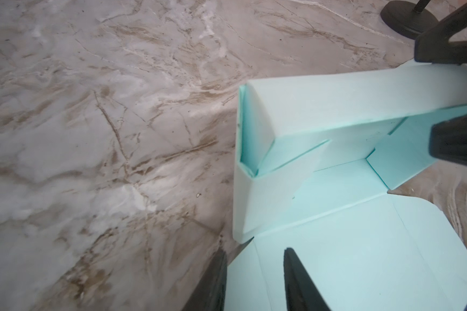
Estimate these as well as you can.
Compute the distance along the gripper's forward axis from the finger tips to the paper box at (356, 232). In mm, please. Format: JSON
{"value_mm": 55}
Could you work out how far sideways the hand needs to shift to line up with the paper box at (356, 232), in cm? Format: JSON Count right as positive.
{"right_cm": 9.2}
